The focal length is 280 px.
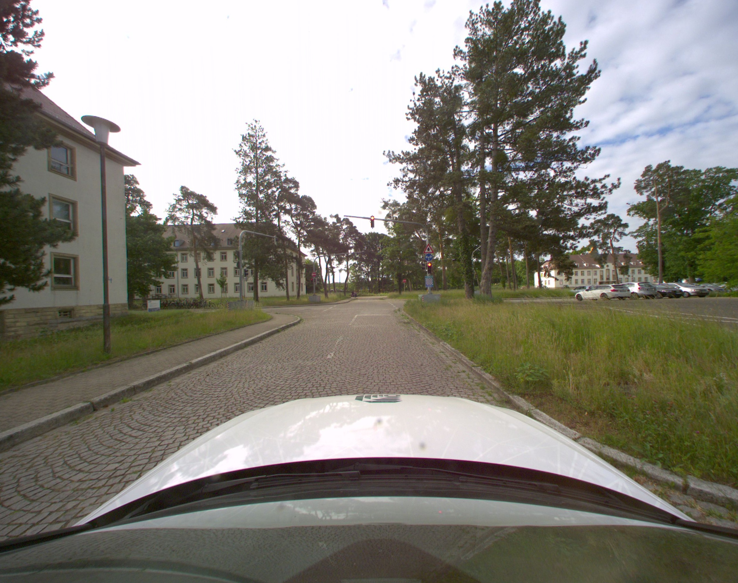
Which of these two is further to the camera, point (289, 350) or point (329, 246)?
point (329, 246)

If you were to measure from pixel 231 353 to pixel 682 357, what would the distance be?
920cm

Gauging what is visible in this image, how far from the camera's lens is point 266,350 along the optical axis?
25.2ft

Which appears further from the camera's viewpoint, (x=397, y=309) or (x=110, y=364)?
(x=397, y=309)

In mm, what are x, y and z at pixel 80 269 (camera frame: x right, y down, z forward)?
(-19157, -1335, 17999)

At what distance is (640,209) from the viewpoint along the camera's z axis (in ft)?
213

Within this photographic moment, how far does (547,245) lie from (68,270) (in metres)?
37.1

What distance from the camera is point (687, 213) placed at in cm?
6081

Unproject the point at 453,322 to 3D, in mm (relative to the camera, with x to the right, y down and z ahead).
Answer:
(2654, 1087, 9259)

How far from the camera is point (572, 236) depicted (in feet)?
64.5

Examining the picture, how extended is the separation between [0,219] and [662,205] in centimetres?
7545

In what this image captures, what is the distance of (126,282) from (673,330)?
95.9 feet

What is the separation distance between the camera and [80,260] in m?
18.0

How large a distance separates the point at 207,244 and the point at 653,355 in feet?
192

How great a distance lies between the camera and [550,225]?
21688mm

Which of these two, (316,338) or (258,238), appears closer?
(316,338)

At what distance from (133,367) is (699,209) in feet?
311

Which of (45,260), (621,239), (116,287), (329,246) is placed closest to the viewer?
(45,260)

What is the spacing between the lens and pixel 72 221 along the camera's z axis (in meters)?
17.7

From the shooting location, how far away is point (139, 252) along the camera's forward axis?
30.8 m

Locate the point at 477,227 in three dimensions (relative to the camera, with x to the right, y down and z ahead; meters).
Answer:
(9.19, -5.45, 24.49)

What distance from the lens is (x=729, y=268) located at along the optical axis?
22.8 meters

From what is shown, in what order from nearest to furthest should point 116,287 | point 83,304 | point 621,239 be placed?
point 83,304
point 116,287
point 621,239
